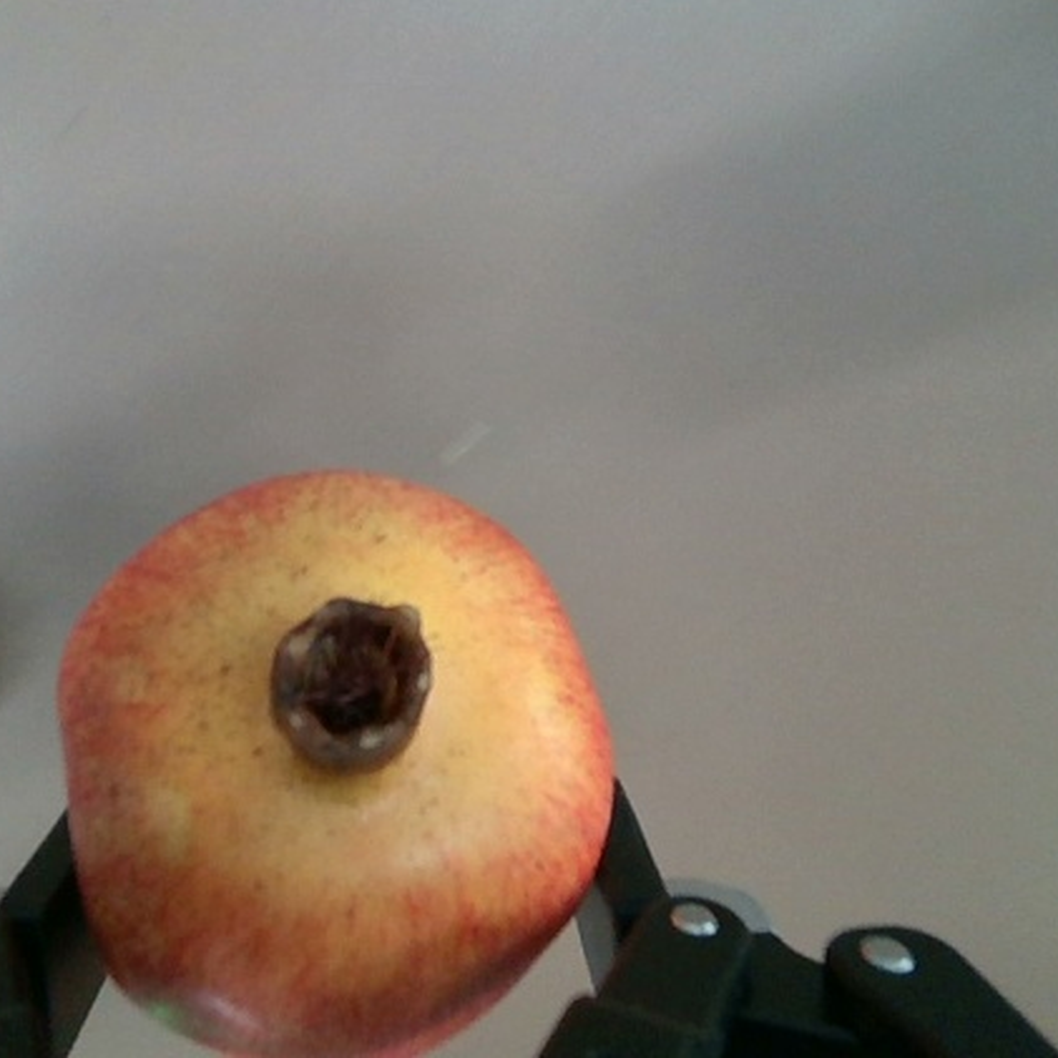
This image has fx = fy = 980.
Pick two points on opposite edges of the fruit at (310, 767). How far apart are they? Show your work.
Actual span ≈ 6.9 cm
Edge pixels: (68, 788), (609, 742)
Apparent span = √((609 - 68)² + (788 - 742)²) = 543 px
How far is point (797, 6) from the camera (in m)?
0.27
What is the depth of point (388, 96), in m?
0.27
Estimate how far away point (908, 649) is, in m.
0.34
